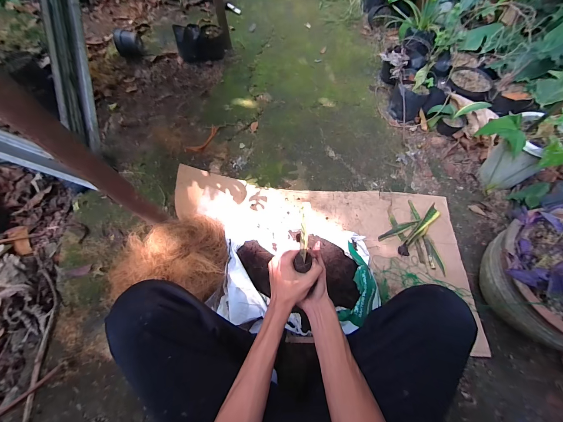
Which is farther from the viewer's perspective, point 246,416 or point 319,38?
point 319,38

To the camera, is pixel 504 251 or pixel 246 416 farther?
pixel 504 251

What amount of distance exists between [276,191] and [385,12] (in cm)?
127.1

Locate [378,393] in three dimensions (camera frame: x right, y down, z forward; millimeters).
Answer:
(151, 286, 387)

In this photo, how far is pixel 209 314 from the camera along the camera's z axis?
0.414 m

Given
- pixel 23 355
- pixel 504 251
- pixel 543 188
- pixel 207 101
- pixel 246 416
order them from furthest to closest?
pixel 207 101 > pixel 543 188 > pixel 23 355 > pixel 504 251 > pixel 246 416

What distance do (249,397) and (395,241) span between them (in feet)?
2.154

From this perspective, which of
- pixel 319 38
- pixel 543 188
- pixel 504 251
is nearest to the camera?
pixel 504 251

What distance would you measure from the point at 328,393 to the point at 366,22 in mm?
1843

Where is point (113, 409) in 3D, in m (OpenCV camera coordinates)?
(-0.427, 0.503, 0.626)

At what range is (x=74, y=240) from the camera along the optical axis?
0.842 meters

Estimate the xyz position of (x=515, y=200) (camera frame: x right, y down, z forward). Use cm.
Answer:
(78.3, -3.5, 83.0)

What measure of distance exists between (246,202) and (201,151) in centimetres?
32.0

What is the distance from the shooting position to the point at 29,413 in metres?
0.619

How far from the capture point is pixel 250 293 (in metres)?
0.672

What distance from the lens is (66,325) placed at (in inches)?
28.29

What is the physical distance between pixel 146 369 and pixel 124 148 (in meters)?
0.951

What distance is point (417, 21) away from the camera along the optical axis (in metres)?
1.262

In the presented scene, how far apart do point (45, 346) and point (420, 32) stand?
6.120 feet

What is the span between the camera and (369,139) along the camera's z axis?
1054 mm

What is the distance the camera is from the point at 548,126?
2.506ft

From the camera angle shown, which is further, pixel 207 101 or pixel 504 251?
pixel 207 101

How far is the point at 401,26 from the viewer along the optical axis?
1.339 m
